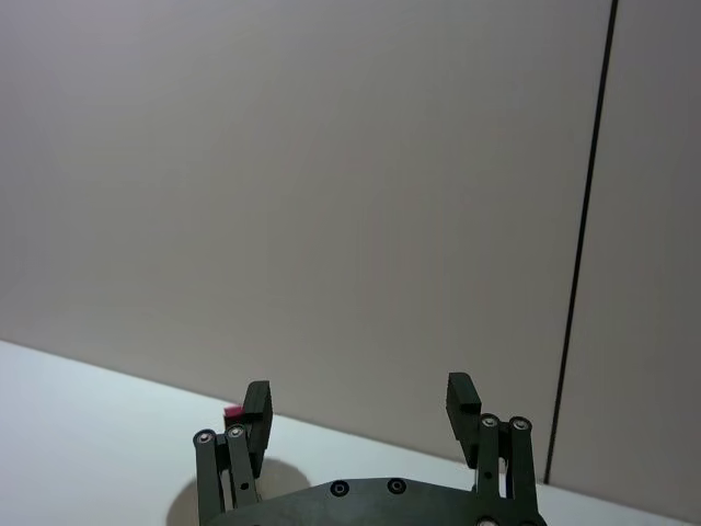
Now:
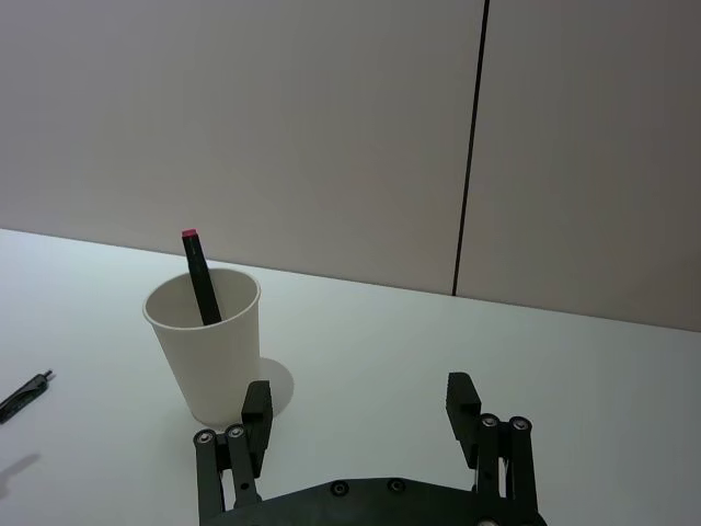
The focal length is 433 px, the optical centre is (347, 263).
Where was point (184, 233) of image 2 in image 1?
[233, 410]
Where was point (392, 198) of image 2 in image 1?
[476, 359]
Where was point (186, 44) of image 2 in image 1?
[256, 181]
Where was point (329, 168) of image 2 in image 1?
[400, 318]
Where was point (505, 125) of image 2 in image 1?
[623, 286]
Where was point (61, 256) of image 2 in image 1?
[90, 389]
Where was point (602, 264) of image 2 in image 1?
out of view
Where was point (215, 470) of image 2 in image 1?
on the gripper
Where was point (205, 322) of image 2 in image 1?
out of view
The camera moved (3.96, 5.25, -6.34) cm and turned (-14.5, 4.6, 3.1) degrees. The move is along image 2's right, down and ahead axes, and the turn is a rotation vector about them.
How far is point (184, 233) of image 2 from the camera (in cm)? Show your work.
In image 1: (233, 410)
Lens distortion: small
With the camera's turn undone = (233, 410) rotated by (14.5, -4.6, -3.1) degrees = (207, 304)
Parallax in y = 304 − 233 = 71 px
Pixels from centre = 304 − 263 = 41 px
Depth = (focal length × move down − pixels from centre × move ahead) ÷ parallax = (433 × 5.25 − 41 × (-6.34)) ÷ 71 = (2273.25 − (-259.94)) ÷ 71 = 2533.19 ÷ 71 = 35.7 cm
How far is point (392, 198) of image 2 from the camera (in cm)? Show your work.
In image 1: (476, 359)
Lens distortion: small
With the camera's turn undone = (476, 359) rotated by (14.5, -4.6, -3.1) degrees = (438, 241)
Parallax in x = 438 − 392 = 46 px
Pixels from centre = 438 − 347 = 91 px
Depth = (focal length × move right − pixels from centre × move ahead) ÷ parallax = (433 × 3.96 − 91 × (-6.34)) ÷ 46 = (1714.68 − (-576.94)) ÷ 46 = 2291.62 ÷ 46 = 49.8 cm
